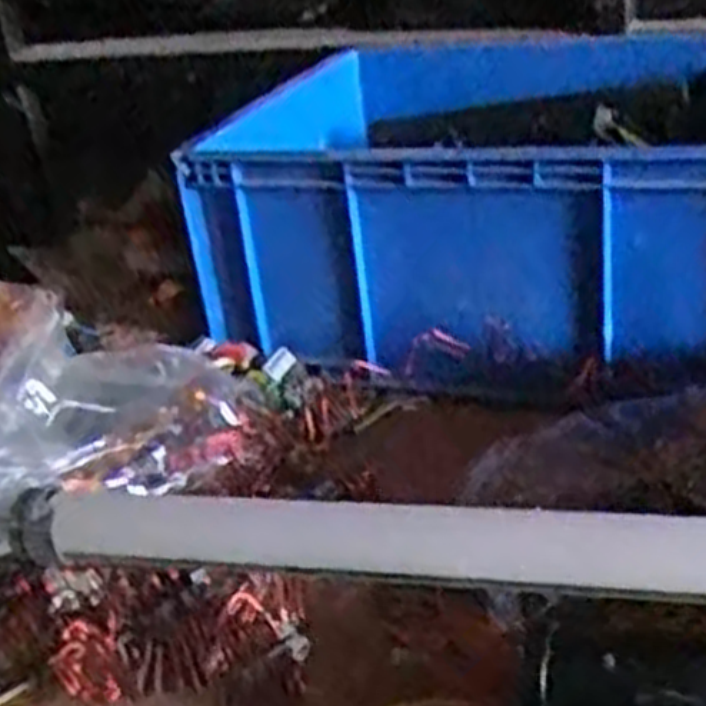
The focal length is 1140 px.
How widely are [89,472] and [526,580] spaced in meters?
0.312

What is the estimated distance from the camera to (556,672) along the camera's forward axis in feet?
1.730

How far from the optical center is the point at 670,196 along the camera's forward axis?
2.457 feet

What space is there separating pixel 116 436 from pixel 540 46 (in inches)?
22.95

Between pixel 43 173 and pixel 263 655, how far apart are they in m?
0.956

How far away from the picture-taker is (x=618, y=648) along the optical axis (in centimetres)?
52.1

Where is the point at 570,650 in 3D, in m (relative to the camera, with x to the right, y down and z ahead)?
(0.103, 0.141, 0.530)

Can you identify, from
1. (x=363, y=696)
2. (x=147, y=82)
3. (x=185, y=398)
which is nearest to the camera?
(x=363, y=696)

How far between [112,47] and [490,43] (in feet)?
1.812

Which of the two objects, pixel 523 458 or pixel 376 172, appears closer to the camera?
pixel 523 458

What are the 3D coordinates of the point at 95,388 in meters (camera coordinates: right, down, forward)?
(-0.171, 0.023, 0.750)

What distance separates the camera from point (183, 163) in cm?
86.3

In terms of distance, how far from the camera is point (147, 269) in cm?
97.9

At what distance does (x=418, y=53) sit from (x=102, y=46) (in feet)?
1.653

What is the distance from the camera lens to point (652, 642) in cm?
51.6

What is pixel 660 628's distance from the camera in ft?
1.696

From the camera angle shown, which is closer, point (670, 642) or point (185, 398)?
point (670, 642)

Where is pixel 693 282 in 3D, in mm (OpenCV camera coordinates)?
(225, -46, 764)

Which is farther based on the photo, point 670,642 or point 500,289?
point 500,289

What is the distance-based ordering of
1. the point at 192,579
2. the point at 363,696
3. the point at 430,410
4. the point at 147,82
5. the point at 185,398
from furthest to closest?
the point at 147,82, the point at 430,410, the point at 185,398, the point at 192,579, the point at 363,696

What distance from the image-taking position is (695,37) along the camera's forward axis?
103.6 centimetres

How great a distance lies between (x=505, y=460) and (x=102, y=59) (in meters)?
0.957

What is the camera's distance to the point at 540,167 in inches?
30.42
